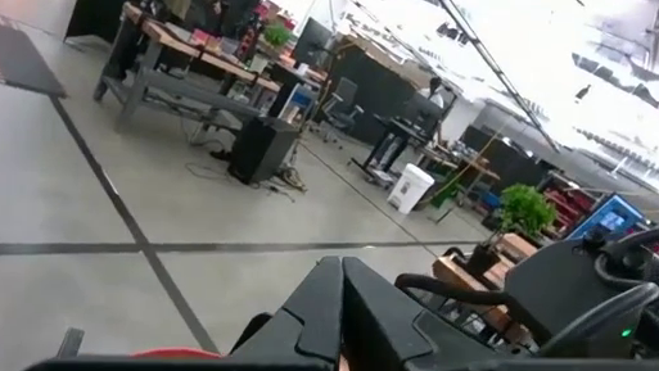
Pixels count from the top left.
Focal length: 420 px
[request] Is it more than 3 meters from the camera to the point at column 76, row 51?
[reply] Yep.
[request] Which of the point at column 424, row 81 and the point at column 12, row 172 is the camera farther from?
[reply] The farther one is the point at column 424, row 81.
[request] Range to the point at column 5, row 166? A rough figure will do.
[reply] 2.1 meters, roughly.
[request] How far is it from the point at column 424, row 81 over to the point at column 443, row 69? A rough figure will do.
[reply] approx 0.3 meters
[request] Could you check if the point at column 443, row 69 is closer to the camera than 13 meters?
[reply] Yep.
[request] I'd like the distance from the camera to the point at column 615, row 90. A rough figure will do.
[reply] Looks like 4.8 meters.
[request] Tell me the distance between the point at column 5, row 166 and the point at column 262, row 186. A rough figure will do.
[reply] 2.1 meters
